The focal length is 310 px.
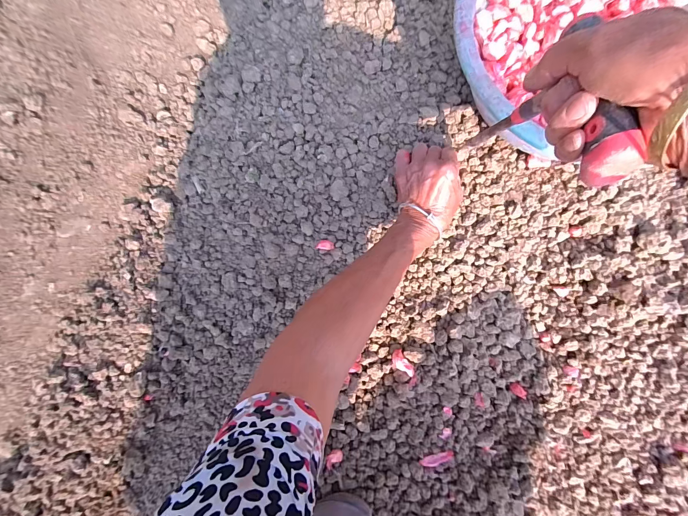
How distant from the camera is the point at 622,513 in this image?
40.3 centimetres

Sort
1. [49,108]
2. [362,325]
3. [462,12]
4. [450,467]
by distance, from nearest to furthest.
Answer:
[362,325]
[462,12]
[450,467]
[49,108]

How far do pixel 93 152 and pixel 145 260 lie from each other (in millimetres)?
226

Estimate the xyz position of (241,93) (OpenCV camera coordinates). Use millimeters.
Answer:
(-156, -252, 478)

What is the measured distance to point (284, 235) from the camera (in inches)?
17.69

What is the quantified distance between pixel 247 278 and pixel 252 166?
168 mm

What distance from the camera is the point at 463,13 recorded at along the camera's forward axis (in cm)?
33.9

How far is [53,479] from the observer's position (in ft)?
1.476

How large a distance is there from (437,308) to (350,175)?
224mm

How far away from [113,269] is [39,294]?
0.123 metres

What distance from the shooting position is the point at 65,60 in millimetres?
506

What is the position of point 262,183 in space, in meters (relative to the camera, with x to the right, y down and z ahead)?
(-0.118, -0.107, 0.453)

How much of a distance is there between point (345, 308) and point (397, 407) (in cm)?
24.1

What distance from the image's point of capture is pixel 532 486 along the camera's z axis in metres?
0.402

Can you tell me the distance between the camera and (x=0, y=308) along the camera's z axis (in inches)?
19.69

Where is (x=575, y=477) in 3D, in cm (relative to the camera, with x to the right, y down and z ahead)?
(30.3, 28.8, 40.9)

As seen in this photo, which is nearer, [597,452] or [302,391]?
[302,391]

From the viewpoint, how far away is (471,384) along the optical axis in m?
0.422

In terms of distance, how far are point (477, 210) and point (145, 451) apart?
572 millimetres

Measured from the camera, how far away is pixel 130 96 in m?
0.538

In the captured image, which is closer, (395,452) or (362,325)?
(362,325)

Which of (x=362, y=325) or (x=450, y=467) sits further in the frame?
(x=450, y=467)

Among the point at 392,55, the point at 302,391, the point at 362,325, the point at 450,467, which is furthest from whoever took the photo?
the point at 392,55
